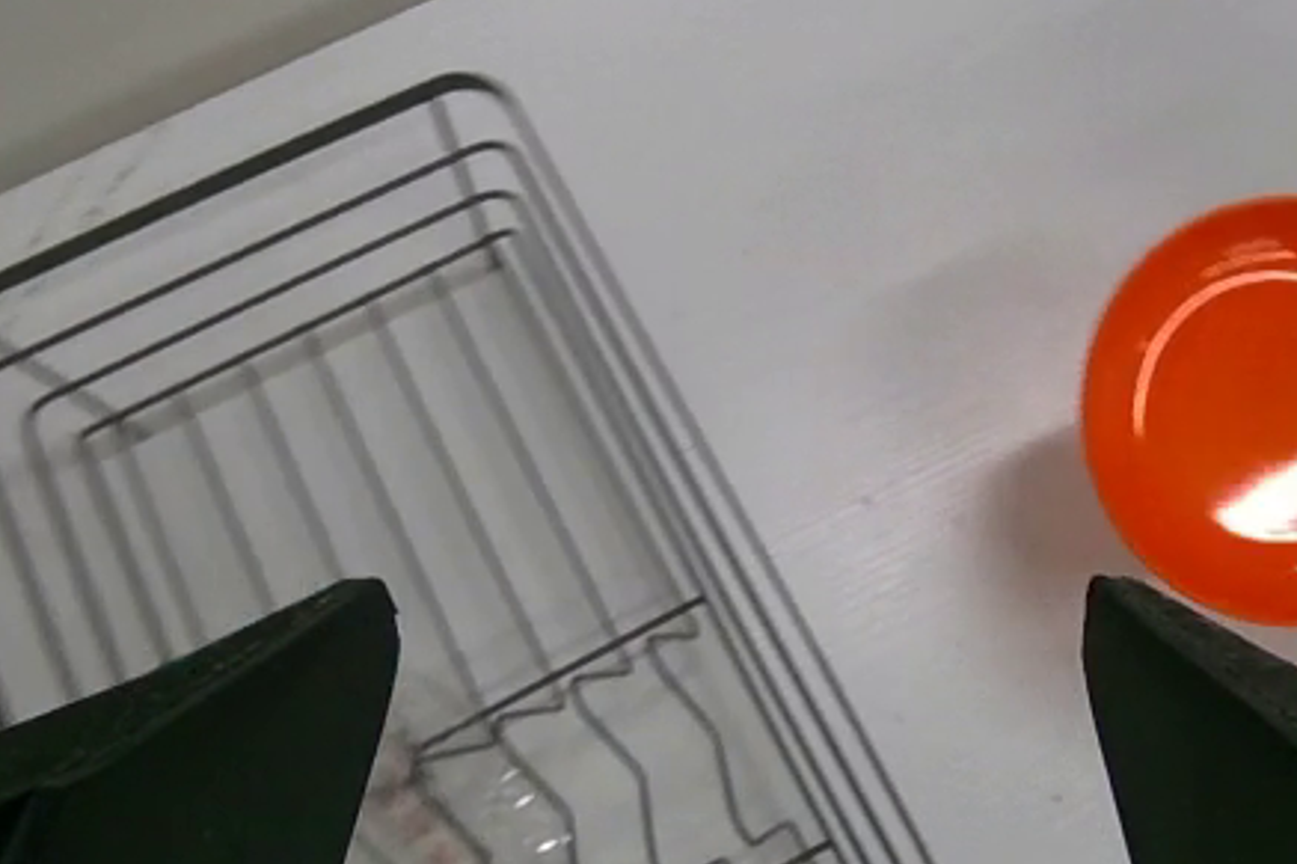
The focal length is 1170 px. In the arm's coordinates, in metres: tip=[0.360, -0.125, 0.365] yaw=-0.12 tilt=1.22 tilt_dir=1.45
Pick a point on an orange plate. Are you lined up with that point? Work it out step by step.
Orange plate: pixel (1289, 432)
Spot straight below the gripper: (768, 786)
Error right in the image ≈ 0.190 m
Error up in the image ≈ 0.116 m
Image right, in the arm's axes = (cos(yaw), sin(yaw)) = (cos(-0.12), sin(-0.12)) = (0.993, -0.120)
Image up, in the arm's axes = (-sin(yaw), cos(yaw)) = (0.120, 0.993)
Move = error right × image right + error up × image up = 0.190 × (0.993, -0.120) + 0.116 × (0.120, 0.993) = (0.203, 0.092) m
Goal = tip + move = (0.360, -0.125) + (0.203, 0.092) = (0.563, -0.033) m
Distance to move = √(0.203² + 0.092²) = 0.223 m
Lined up (within 0.02 m)? 0.223 ≥ 0.02, so no
